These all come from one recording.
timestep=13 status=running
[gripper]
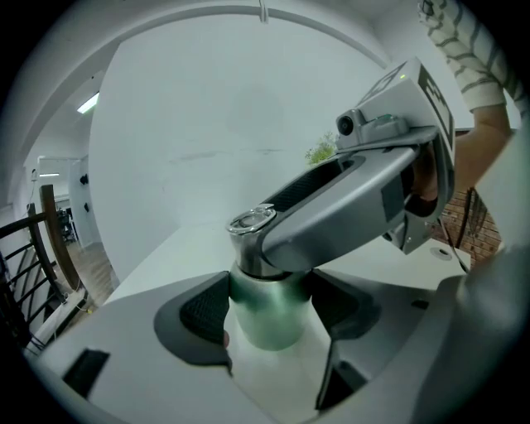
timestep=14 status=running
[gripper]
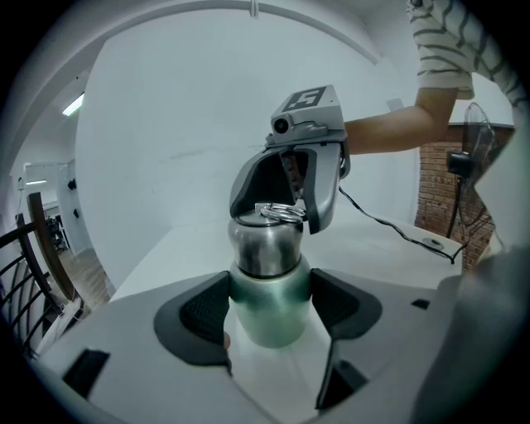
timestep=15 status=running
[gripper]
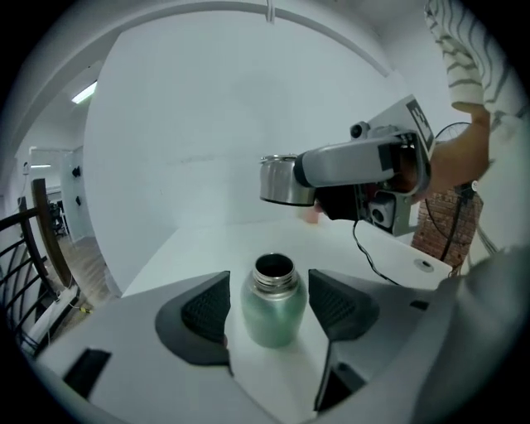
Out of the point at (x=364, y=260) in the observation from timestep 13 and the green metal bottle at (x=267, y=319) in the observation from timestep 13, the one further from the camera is the point at (x=364, y=260) in the observation from timestep 13.
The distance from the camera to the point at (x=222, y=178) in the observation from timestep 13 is 19 inches.
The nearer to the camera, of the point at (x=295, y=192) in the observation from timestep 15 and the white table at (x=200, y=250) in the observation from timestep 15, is the point at (x=295, y=192) in the observation from timestep 15.
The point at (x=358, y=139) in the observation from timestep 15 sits 5 inches from the camera.
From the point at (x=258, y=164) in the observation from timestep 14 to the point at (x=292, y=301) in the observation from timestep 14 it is 5 inches.
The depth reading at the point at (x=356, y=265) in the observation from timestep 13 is 9 inches.
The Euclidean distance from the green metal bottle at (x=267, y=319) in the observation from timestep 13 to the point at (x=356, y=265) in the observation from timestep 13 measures 10 inches.
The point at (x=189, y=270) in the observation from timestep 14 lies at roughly 9 inches from the camera.
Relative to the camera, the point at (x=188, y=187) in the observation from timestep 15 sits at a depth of 18 inches.
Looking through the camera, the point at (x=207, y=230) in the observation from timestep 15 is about 19 inches away.
